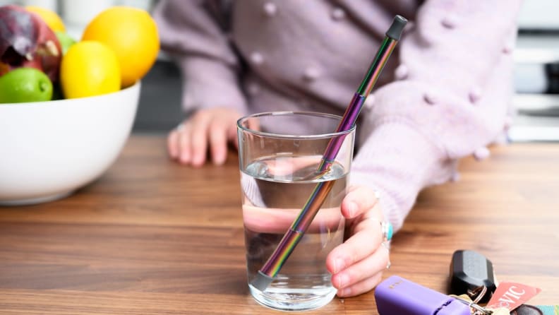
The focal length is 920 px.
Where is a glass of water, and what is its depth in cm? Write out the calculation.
Position in the image: (285, 196)
Edges: (291, 111), (293, 309)
Apparent span = √((293 − 291)² + (309 − 111)²) = 198 px
Physical span ≈ 13.3 cm
Distance = focal length × physical span ÷ apparent span = 920 × 13.3 ÷ 198 = 61.8 cm
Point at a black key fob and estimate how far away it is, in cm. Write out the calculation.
Position in the image: (471, 274)
Edges: (454, 252), (490, 296)
Apparent span = √((490 − 454)² + (296 − 252)²) = 57 px
Physical span ≈ 4.1 cm
Distance = focal length × physical span ÷ apparent span = 920 × 4.1 ÷ 57 = 66.2 cm
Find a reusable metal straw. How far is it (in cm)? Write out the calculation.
Position in the image: (329, 159)
Edges: (263, 289), (403, 18)
Apparent span = √((403 − 263)² + (289 − 18)²) = 305 px
Physical span ≈ 20.0 cm
Distance = focal length × physical span ÷ apparent span = 920 × 20.0 ÷ 305 = 60.3 cm
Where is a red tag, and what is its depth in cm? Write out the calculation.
Position in the image: (512, 295)
Edges: (487, 303), (541, 289)
Apparent span = √((541 − 487)² + (303 − 289)²) = 56 px
Physical span ≈ 3.7 cm
Distance = focal length × physical span ÷ apparent span = 920 × 3.7 ÷ 56 = 60.8 cm
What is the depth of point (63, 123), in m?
0.785
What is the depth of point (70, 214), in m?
0.800
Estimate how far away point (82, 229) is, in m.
0.764
